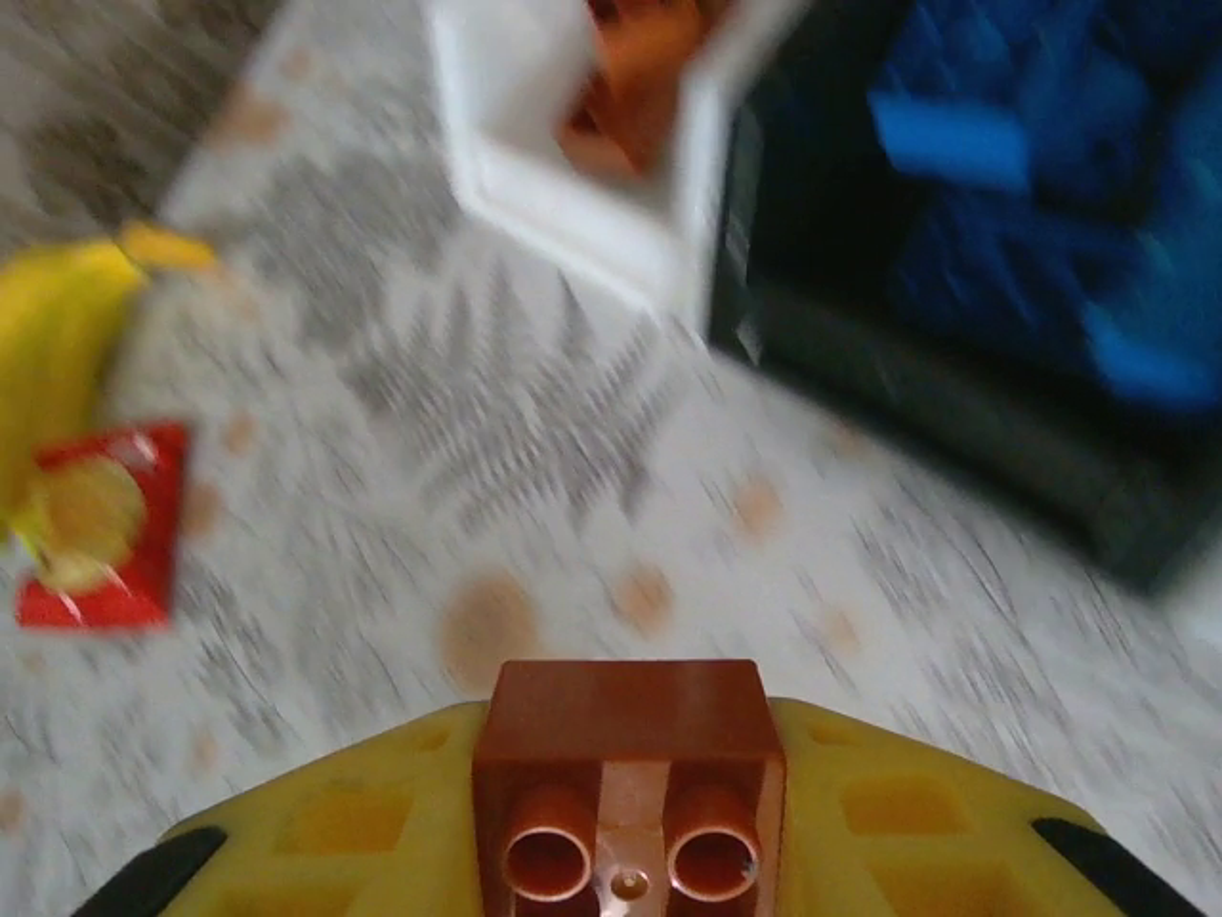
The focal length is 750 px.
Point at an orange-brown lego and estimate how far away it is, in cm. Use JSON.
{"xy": [631, 778], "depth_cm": 7.3}
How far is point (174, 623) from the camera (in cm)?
32.3
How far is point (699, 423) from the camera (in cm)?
23.1
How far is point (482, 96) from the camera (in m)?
0.244
